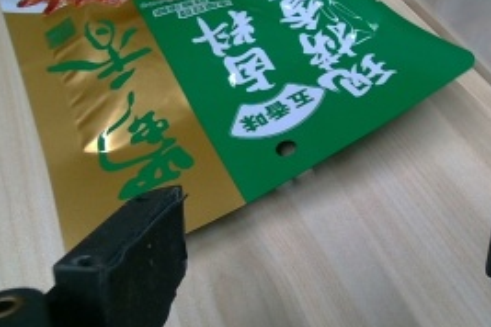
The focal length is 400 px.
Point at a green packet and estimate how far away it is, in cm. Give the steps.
Position in the image: (205, 89)
Edges: (33, 115), (466, 51)
Apparent span = √((466 - 33)² + (115 - 51)²) = 438 px
Actual span ≈ 19.0 cm
Depth = focal length × actual span / apparent span = 400 × 19.0 / 438 = 17.4 cm
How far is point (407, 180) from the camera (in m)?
0.155
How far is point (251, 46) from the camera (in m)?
0.177
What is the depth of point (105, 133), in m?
0.162
